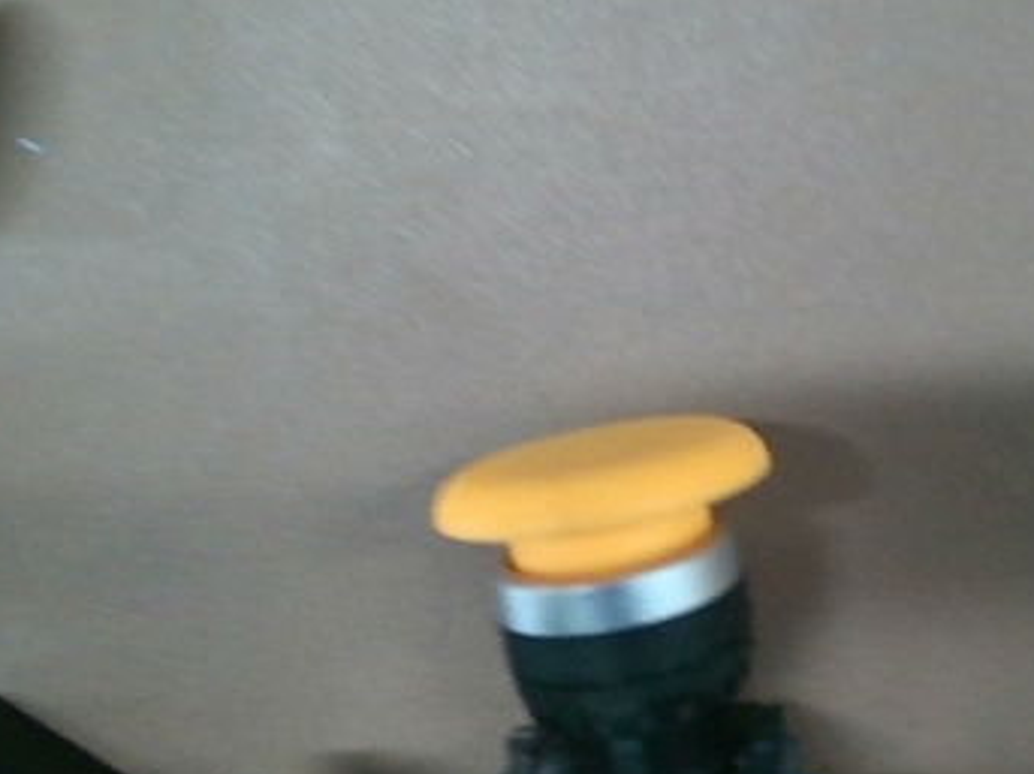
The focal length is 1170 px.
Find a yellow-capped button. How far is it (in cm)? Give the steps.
Position in the image: (604, 501)
Edge pixels: (443, 534), (765, 470)
Apparent size = √((765 − 443)² + (534 − 470)²) = 328 px
Real size ≈ 3.7 cm
Distance = focal length × real size / apparent size = 1170 × 3.7 / 328 = 13.2 cm
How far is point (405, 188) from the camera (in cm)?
15.4
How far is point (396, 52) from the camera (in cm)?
15.2
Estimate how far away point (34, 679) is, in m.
0.169
